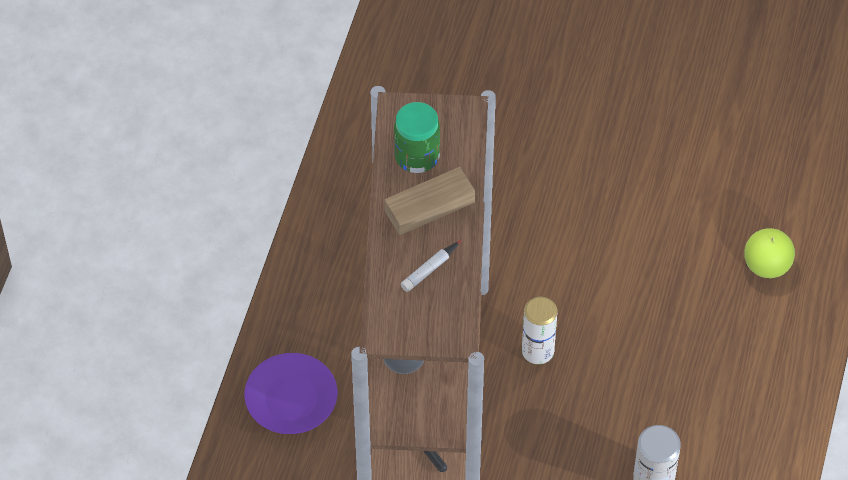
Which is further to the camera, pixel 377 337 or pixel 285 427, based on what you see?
pixel 285 427

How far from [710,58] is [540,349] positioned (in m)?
0.69

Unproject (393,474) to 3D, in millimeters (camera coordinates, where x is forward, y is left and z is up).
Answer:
(4319, 48, -371)

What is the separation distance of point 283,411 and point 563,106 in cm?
76.2

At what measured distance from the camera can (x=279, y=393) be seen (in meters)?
4.41

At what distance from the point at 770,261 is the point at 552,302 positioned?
388mm

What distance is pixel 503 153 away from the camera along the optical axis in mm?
4661

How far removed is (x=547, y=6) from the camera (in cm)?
482.8

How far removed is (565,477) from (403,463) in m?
0.26

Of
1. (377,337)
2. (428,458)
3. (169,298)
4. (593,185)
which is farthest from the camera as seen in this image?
(169,298)

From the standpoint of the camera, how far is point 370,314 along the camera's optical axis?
384.7 cm

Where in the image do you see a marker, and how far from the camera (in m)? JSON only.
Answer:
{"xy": [428, 267], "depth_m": 3.870}

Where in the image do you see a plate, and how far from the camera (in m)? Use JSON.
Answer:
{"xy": [290, 393], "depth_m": 4.406}

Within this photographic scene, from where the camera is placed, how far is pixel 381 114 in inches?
158.67

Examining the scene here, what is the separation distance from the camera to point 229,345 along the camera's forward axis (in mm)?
5447

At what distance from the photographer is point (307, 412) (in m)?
4.39

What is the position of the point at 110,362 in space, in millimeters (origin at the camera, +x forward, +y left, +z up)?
(5427, 624, -244)

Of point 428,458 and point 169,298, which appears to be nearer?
point 428,458

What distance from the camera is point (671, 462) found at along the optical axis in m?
4.22
